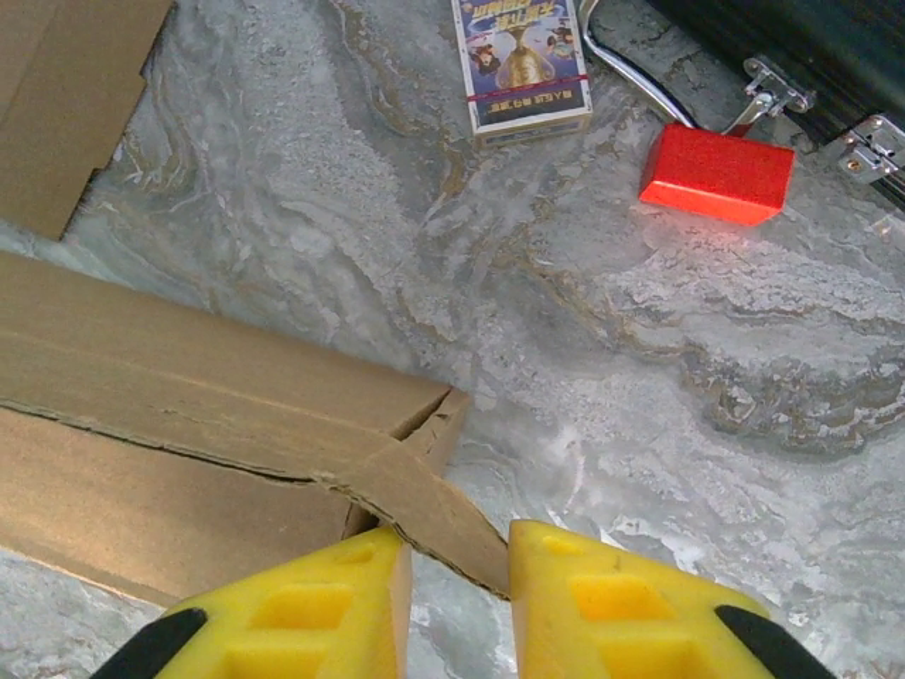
Prompt: In which horizontal direction in the image must the small printed card pack @ (x=523, y=64) be moved to line up with the gripper?
Options: right | left
Response: left

Prompt: How should the red block @ (x=714, y=173) be displaced, using the camera's left/right, up/down and forward/back directions, so that it sits where the small printed card pack @ (x=523, y=64) is?
Options: left: 3.4in, up: 2.4in and forward: 0.8in | right: 3.4in, down: 2.4in and forward: 0.8in | left: 3.4in, down: 2.4in and forward: 0.8in | right: 3.4in, up: 2.4in and forward: 0.8in
Response: left: 3.4in, up: 2.4in and forward: 0.8in

